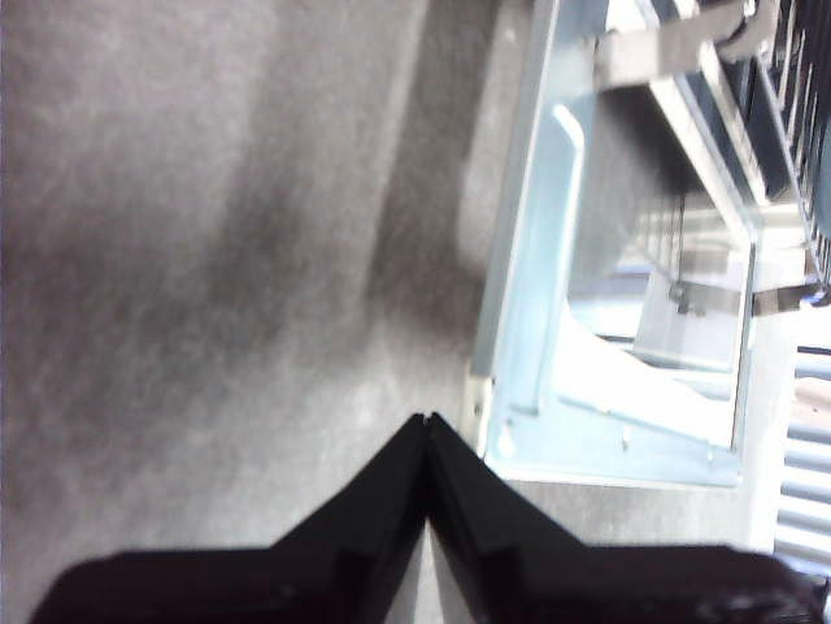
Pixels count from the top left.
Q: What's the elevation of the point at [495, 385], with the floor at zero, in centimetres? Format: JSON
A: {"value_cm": 4.6}
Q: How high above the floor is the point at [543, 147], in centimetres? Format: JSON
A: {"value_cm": 4.4}
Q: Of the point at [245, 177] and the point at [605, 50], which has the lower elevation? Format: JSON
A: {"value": "point at [245, 177]"}
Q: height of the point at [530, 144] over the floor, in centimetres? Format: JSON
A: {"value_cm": 4.4}
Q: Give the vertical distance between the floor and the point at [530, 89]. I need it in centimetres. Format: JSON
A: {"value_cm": 4.1}
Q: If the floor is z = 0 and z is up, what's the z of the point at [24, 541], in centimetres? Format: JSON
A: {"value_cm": 0.0}
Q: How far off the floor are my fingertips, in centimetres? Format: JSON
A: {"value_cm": 3.9}
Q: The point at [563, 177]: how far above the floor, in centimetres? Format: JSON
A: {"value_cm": 4.4}
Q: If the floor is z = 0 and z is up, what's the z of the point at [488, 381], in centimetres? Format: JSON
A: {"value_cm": 4.6}
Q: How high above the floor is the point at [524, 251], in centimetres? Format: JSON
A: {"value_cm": 4.6}
